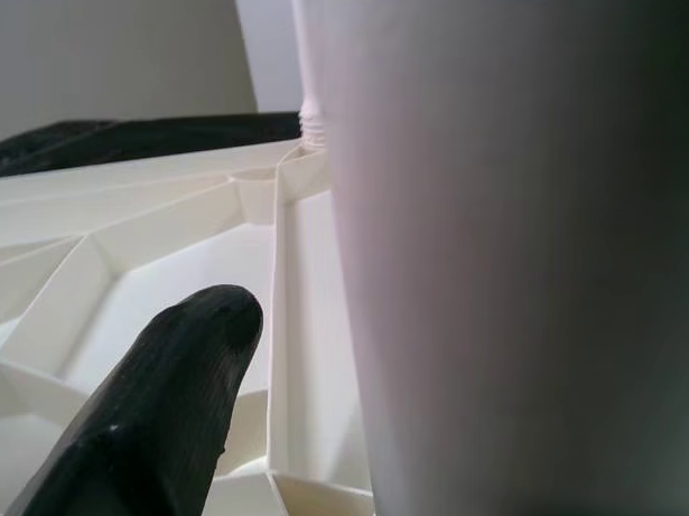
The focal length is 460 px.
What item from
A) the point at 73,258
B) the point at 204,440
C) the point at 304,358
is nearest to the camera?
the point at 204,440

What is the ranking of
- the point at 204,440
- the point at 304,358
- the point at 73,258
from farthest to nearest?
the point at 73,258 > the point at 304,358 > the point at 204,440

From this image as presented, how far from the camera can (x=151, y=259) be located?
282 mm

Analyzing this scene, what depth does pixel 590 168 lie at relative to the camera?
0.08 metres

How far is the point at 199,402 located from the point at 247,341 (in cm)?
2.0

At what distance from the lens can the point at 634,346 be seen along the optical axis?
7.9 cm

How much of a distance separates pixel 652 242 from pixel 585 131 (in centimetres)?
2.3

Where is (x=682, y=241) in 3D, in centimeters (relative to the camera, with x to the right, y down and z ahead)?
(5.8, -0.3, 7.8)

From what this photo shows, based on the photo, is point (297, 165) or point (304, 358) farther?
point (297, 165)

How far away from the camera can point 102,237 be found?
28.3 cm

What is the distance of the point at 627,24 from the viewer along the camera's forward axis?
80mm

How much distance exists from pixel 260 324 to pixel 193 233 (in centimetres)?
21.6

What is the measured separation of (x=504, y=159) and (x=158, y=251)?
0.24 metres

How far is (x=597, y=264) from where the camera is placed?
3.22 inches

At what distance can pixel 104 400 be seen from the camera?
6.4cm

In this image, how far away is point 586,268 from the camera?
0.08 metres

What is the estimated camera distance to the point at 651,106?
0.256 feet

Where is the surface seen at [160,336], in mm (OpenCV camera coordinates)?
(-30, 13, 75)

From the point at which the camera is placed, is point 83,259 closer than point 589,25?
No

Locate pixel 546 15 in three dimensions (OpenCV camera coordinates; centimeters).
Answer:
(3.9, -4.7, 8.7)

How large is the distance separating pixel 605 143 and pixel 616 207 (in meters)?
0.01

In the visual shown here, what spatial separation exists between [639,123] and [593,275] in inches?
1.10

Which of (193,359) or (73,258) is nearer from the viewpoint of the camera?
(193,359)
